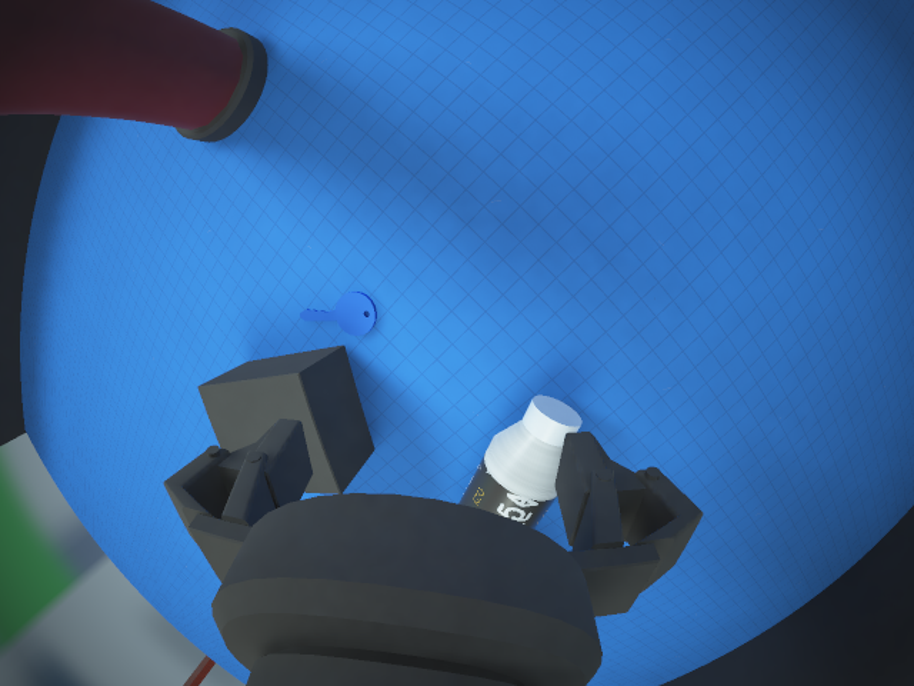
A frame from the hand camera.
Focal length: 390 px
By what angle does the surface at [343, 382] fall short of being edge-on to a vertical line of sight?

around 0°

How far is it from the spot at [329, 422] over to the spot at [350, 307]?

around 7.1 cm

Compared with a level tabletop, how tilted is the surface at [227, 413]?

around 0°

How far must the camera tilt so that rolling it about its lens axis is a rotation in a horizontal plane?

around 19°

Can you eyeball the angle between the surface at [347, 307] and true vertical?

around 90°

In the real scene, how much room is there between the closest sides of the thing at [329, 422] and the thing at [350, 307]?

around 0.9 cm

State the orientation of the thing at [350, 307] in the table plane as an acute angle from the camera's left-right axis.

around 19°

